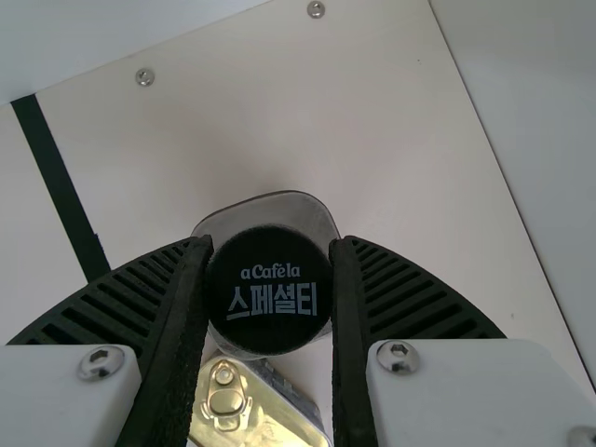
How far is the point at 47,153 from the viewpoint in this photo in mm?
268

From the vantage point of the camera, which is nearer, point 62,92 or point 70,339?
point 70,339

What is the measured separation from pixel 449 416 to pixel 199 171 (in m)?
0.247

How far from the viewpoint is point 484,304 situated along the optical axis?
27.7 cm

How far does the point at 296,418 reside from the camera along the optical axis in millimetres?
221

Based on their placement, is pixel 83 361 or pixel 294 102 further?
pixel 294 102

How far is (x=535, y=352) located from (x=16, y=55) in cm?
30.4

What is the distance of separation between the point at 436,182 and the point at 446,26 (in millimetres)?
119

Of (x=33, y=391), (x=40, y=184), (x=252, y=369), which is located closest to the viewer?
(x=33, y=391)

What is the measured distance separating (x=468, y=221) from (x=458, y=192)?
2.3 centimetres

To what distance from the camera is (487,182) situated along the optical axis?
0.279 m

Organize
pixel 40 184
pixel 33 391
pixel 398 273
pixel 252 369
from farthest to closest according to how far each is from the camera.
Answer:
pixel 40 184
pixel 252 369
pixel 398 273
pixel 33 391

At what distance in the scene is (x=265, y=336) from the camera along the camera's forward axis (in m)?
0.098

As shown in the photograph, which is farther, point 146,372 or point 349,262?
point 349,262

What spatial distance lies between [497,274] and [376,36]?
8.03 inches

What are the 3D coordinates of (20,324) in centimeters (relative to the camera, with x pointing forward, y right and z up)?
(26.5, -20.3, -7.4)

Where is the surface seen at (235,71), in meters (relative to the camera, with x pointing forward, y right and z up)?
(0.274, -0.048, 0.114)

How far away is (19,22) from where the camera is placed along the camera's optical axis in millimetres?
207

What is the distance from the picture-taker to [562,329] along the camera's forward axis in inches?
10.97

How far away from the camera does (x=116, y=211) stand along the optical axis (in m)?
0.269

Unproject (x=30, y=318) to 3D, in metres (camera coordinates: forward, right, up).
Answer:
(0.265, -0.196, -0.070)

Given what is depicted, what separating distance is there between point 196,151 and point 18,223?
0.464ft

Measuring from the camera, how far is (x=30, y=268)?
0.871 feet
